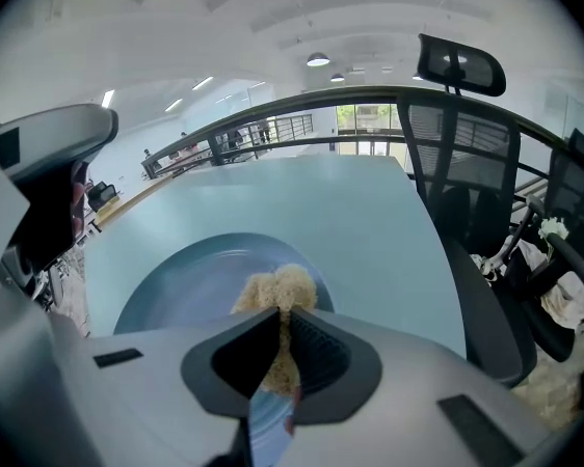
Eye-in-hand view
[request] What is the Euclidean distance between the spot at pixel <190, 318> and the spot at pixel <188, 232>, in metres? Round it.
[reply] The segment joining the spot at pixel <190, 318> and the spot at pixel <188, 232> has a length of 0.21 metres.
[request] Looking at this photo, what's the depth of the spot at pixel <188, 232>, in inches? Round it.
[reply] In camera coordinates, the spot at pixel <188, 232> has a depth of 12 inches.
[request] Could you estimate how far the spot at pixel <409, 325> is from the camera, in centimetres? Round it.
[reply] The camera is separated from the spot at pixel <409, 325> by 12 centimetres.
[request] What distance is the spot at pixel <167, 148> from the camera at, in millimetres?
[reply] The spot at pixel <167, 148> is at a depth of 1152 millimetres.
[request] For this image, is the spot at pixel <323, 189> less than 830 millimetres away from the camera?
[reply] yes
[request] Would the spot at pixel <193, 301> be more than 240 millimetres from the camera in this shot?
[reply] no
